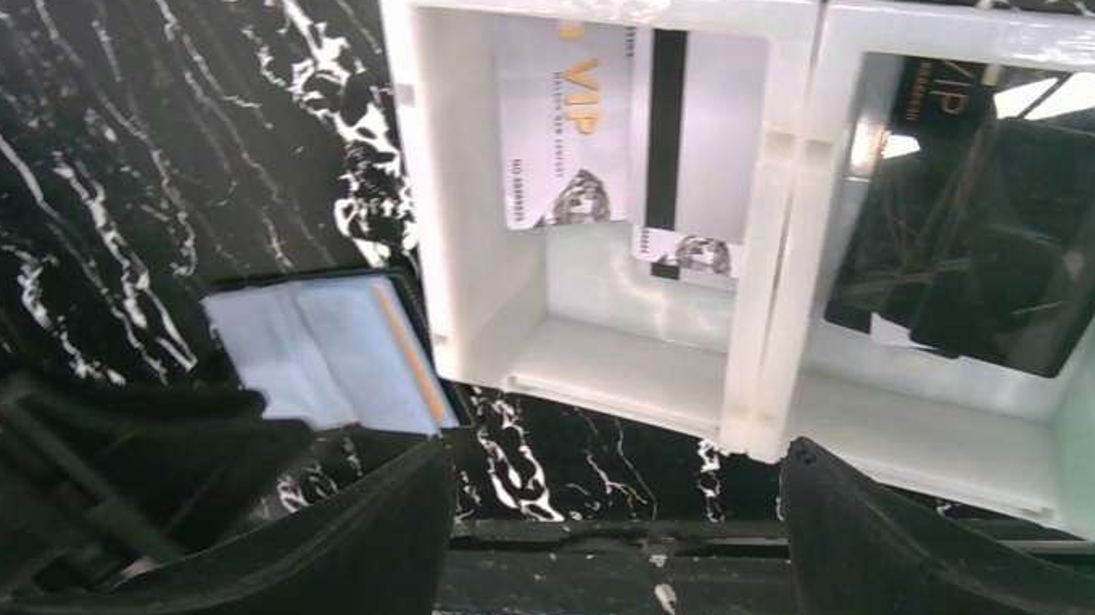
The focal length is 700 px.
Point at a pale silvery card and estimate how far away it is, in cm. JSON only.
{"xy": [564, 61], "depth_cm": 24.4}
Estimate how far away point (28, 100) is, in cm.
37.8
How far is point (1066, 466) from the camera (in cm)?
24.9
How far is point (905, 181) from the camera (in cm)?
23.6
